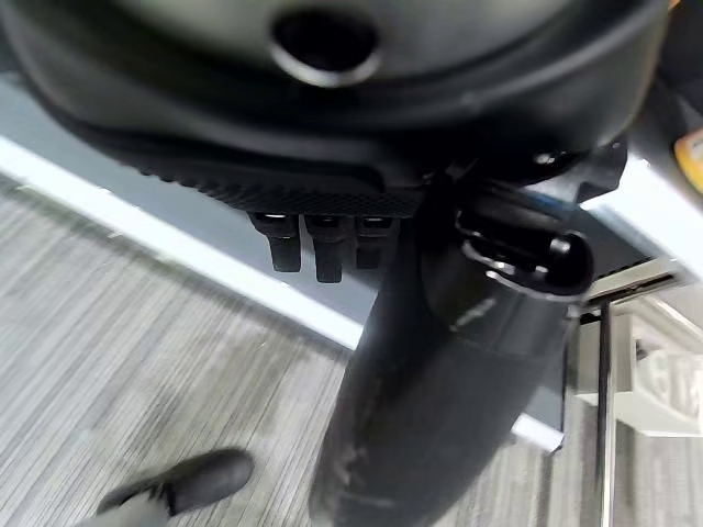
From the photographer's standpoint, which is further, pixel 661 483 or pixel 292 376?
pixel 661 483

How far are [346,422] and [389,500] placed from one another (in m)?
0.026

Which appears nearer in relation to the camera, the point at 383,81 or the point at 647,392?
the point at 383,81

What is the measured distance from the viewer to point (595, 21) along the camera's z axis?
44mm

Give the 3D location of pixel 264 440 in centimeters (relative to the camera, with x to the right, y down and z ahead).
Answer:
(-18.1, 28.9, 58.5)

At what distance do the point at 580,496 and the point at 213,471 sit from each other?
2.687 feet

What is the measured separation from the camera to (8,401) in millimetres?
479

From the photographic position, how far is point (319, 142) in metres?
0.061

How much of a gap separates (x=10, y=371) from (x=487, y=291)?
27.93 inches

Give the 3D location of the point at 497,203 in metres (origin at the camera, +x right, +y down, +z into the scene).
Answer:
(0.030, -0.017, 0.078)

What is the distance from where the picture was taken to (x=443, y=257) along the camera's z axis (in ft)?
0.263

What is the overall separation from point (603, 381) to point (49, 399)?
98.3 centimetres

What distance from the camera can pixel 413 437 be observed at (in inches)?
3.78

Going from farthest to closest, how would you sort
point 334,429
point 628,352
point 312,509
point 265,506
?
point 628,352
point 265,506
point 312,509
point 334,429

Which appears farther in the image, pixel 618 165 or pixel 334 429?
pixel 334 429

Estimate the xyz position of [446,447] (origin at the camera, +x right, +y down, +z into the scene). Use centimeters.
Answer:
(2.2, 4.9, 9.4)

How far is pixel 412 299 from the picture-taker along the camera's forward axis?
8.8cm

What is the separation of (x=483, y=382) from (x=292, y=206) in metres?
0.065

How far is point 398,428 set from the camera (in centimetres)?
9.7

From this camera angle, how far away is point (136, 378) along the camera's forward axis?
21.51 inches

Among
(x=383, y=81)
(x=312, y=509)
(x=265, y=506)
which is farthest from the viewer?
(x=265, y=506)

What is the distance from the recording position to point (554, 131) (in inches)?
2.35

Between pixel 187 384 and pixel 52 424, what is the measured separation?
18.3 centimetres
